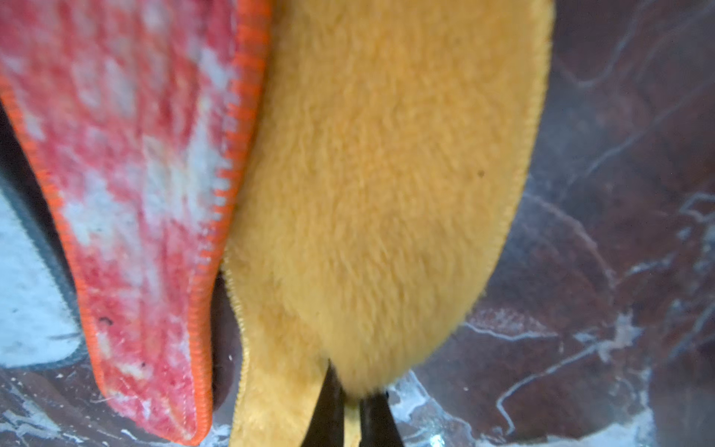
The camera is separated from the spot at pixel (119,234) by 7.5 cm.
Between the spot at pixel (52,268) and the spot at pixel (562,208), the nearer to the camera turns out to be the spot at pixel (562,208).
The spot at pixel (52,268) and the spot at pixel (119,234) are 4.2 cm apart.
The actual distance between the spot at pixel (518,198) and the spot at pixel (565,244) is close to 2.3 cm.
